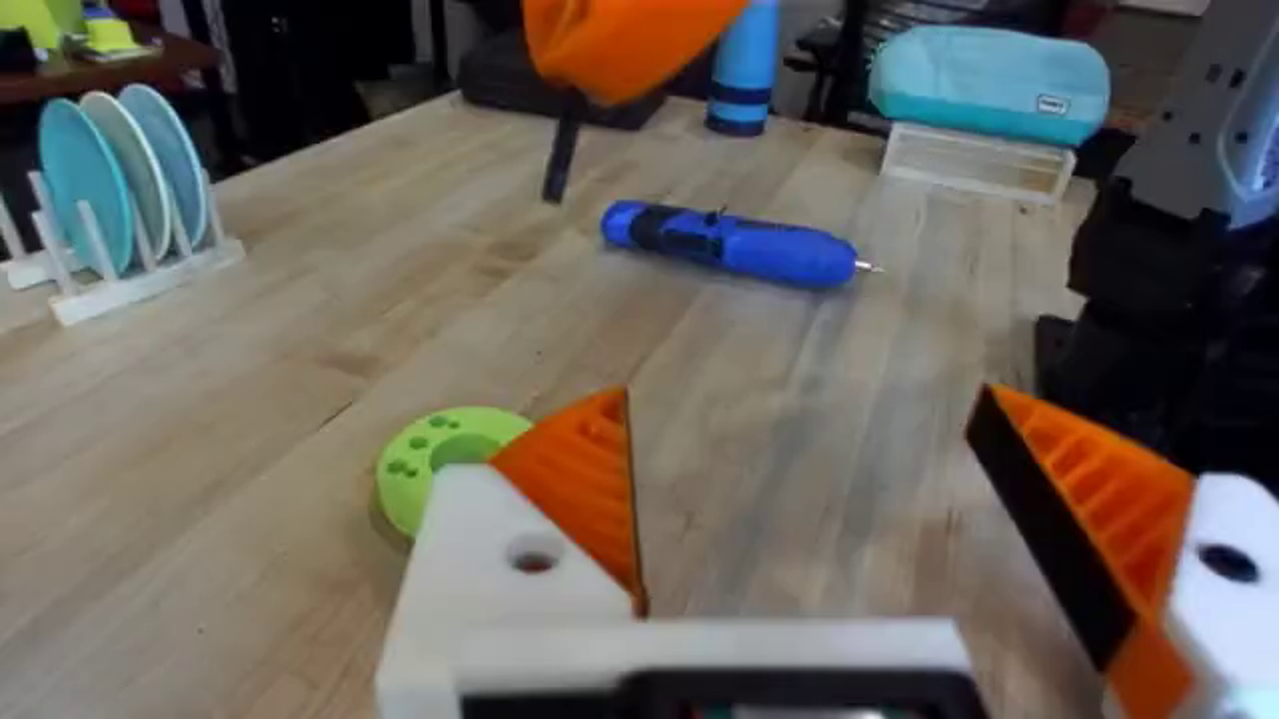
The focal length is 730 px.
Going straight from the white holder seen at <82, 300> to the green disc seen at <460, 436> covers 29.3 cm.
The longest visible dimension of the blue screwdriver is 23.9 cm.
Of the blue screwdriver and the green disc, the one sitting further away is the blue screwdriver.
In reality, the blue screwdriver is 4.2 cm wide.
